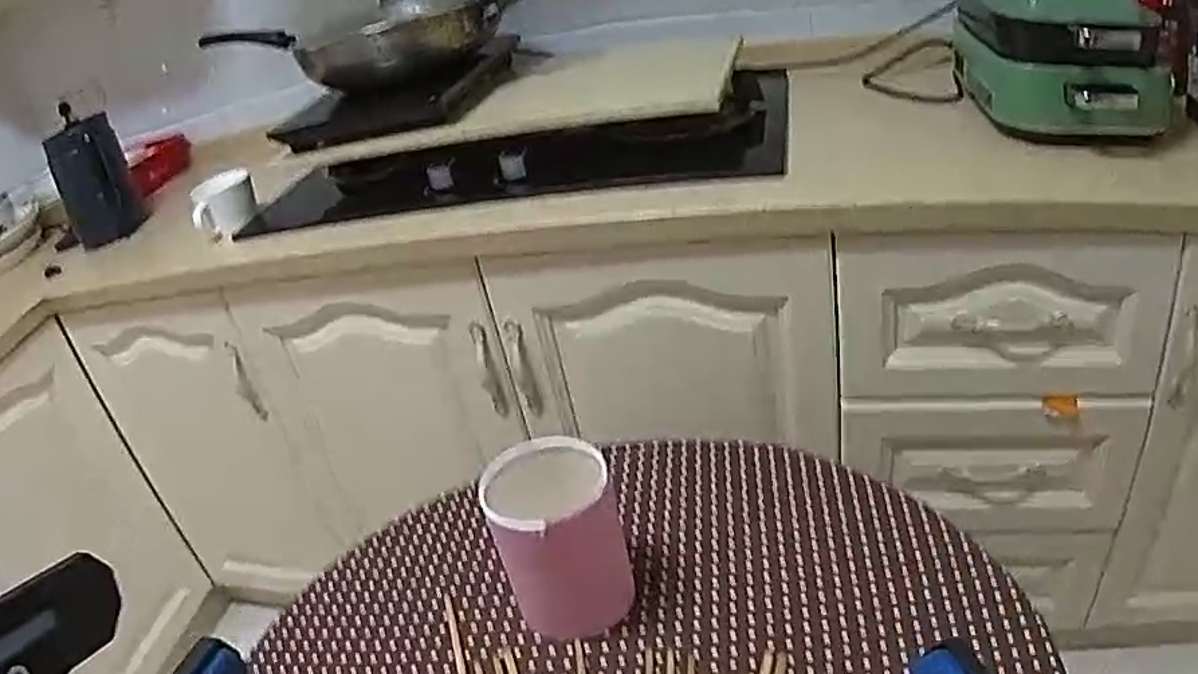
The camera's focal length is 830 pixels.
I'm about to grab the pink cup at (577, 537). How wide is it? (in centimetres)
~7.6 centimetres.

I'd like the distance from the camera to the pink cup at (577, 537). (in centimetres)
~48.2 centimetres.

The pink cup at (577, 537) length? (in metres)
~0.130 metres.

